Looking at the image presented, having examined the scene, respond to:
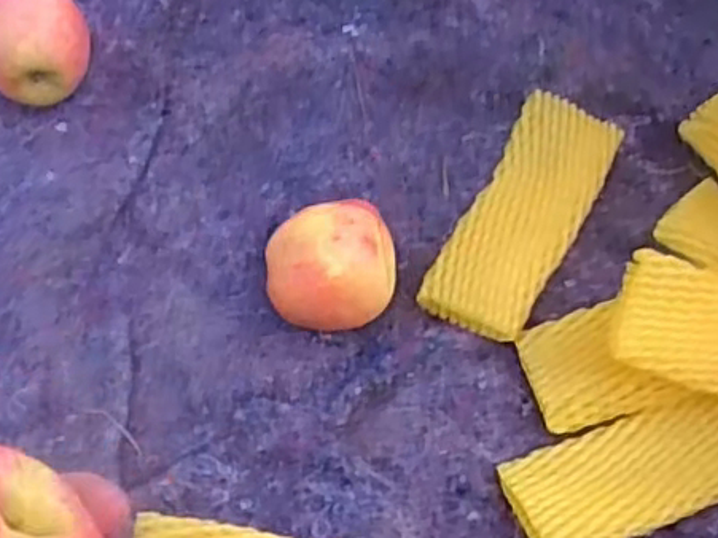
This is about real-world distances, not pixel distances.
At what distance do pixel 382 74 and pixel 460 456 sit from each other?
0.760 ft

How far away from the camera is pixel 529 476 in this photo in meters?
0.494

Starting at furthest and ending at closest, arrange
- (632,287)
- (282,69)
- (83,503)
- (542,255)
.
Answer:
1. (282,69)
2. (542,255)
3. (632,287)
4. (83,503)

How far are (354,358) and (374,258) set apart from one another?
2.66 inches

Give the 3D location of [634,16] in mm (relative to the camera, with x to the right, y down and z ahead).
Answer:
(172, -158, 601)

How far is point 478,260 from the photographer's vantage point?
0.530 m

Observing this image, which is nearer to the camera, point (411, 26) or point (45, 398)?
point (45, 398)

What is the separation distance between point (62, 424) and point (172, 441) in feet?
0.203

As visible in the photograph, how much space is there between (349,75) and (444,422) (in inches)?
8.45

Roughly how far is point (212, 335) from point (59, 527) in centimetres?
26.4

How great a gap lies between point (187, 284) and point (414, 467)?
0.568 ft

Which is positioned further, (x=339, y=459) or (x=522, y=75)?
(x=522, y=75)

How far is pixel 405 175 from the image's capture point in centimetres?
57.5

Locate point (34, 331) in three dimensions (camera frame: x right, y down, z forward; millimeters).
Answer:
(-185, 36, 537)

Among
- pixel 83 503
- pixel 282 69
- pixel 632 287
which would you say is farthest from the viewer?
pixel 282 69

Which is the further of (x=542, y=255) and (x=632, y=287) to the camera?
(x=542, y=255)

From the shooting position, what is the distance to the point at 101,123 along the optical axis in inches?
23.20

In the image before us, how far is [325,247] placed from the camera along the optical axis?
50.6 centimetres

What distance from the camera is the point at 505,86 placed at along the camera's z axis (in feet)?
1.930

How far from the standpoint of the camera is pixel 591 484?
1.613ft

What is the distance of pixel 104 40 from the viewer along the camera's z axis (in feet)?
1.960

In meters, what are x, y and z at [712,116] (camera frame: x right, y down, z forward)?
(0.202, -0.087, 0.552)

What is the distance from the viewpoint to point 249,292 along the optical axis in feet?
1.850
